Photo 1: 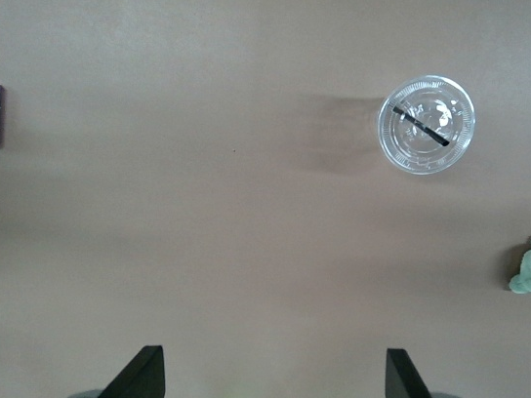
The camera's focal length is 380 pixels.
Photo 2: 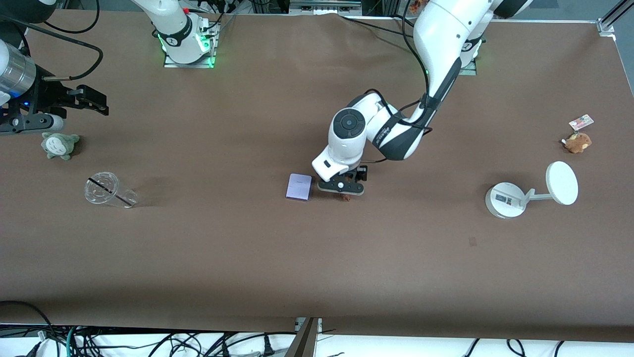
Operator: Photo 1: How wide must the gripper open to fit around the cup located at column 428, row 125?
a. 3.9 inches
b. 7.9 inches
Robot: a
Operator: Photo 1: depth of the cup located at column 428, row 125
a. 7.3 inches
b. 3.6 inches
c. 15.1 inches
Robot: c
